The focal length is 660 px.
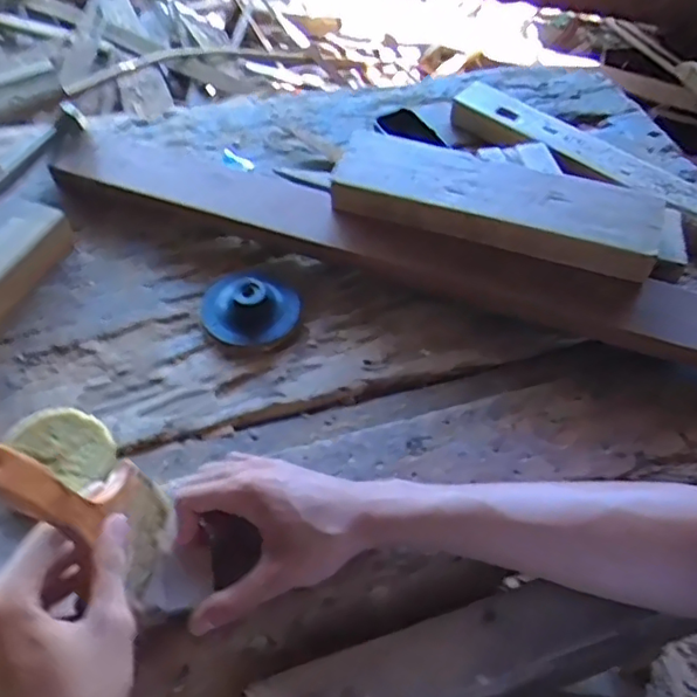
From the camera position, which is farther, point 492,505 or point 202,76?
point 202,76

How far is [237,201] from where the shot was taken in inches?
25.25

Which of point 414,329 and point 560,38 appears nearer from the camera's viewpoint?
point 414,329

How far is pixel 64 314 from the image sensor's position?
59.4cm

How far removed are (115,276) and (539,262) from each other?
0.391m

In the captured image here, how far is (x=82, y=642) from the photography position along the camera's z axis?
32.3cm

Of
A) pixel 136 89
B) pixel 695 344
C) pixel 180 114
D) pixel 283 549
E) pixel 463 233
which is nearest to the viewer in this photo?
pixel 283 549

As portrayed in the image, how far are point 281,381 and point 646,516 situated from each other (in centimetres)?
29.4

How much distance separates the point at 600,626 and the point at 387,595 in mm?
144

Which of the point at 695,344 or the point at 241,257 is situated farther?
the point at 241,257

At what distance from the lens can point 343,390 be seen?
1.836 feet

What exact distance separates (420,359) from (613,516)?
219mm

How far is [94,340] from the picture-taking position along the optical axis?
0.580 meters

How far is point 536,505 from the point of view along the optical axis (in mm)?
427

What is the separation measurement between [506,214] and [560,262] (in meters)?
0.063

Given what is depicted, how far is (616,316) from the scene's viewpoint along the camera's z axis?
548mm

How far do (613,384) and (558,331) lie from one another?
6.4cm

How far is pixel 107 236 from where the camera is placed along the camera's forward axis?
71.8 cm

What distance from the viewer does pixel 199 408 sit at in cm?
53.9

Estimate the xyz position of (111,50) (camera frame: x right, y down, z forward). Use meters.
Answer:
(-0.543, -0.683, 1.518)

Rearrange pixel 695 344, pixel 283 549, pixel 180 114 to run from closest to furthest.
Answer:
pixel 283 549
pixel 695 344
pixel 180 114

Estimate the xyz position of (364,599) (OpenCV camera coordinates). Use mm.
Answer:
(11, 172, 453)

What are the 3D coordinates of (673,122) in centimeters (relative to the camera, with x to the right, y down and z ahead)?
(101.5, -70.8, 207.0)
